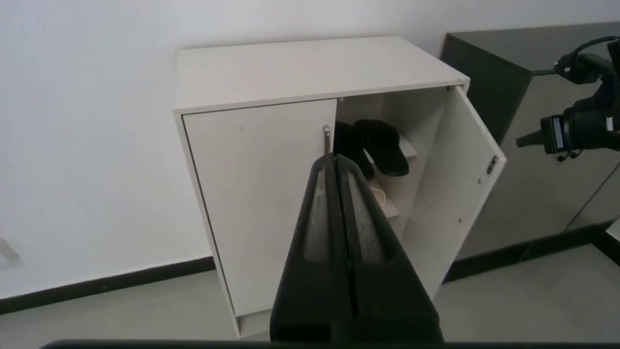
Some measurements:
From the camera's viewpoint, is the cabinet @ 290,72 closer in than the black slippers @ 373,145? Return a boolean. True
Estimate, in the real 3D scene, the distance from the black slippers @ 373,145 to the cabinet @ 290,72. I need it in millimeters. The distance is about 297 mm.
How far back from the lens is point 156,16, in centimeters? Around 64.3 cm.
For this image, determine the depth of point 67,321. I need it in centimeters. Point 67,321 sits about 101.4 cm away.
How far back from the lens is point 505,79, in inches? Looks like 27.2 in.
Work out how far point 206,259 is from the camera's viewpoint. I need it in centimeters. About 111.4 cm from the camera.
